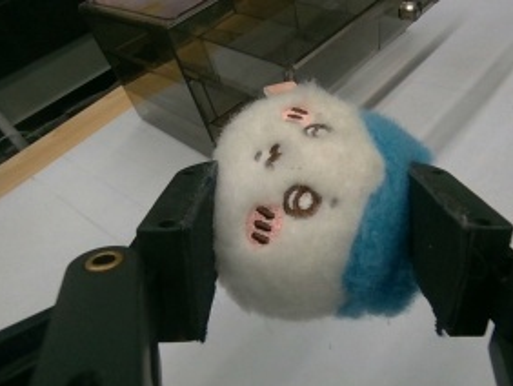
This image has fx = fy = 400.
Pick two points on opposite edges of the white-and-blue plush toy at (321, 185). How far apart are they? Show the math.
True span ≈ 6.3 cm
Edges: (321, 90), (321, 315)
Span in the image = 315 − 90 = 225 px
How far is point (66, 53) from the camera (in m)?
1.43
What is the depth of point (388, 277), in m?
0.10
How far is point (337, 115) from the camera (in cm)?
10.5
